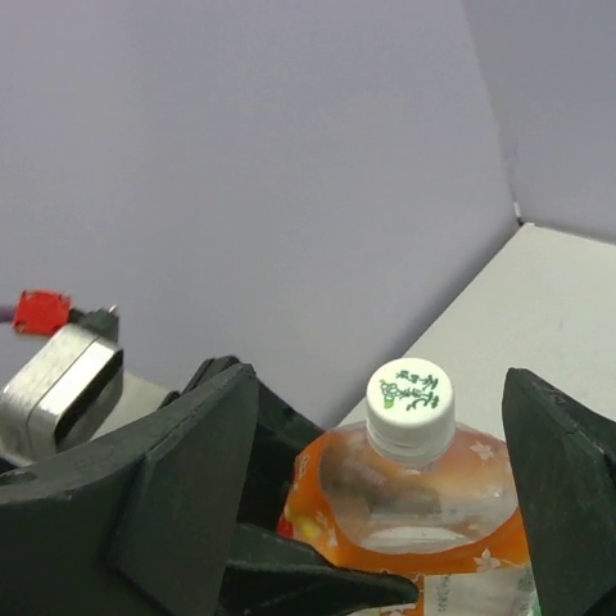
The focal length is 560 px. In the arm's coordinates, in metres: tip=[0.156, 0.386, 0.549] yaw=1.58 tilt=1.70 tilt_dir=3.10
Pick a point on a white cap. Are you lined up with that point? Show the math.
White cap: at (410, 390)
Where the gripper would land if lowered straight down: (460, 520)
Gap right in the image ≈ -0.002 m
Gap up in the image ≈ 0.023 m
Image right, in the arm's axes = (cos(yaw), sin(yaw)) = (cos(1.58), sin(1.58)) = (-0.009, 1.000)
Image up, in the arm's axes = (-sin(yaw), cos(yaw)) = (-1.000, -0.009)
Move = gap right × image right + gap up × image up = -0.002 × (-0.009, 1.000) + 0.023 × (-1.000, -0.009) = (-0.023, -0.002) m
Goal = tip + move = (0.156, 0.386) + (-0.023, -0.002) = (0.133, 0.384) m
Length of the move = √((-0.023)² + (-0.002)²) = 0.023 m
Lined up (within 0.02 m)? 0.023 ≥ 0.02, so no
